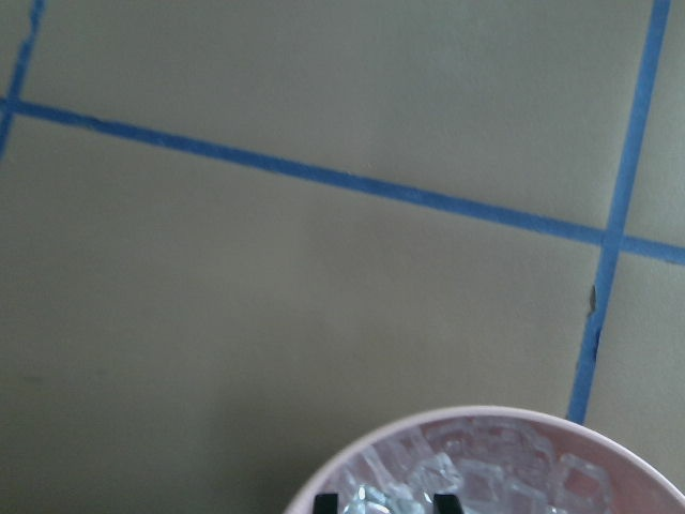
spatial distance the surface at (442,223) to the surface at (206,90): 17.9 centimeters.
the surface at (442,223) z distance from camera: 30.7 centimeters.
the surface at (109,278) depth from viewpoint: 32.5 centimeters.
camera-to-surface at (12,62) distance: 34.4 centimeters.
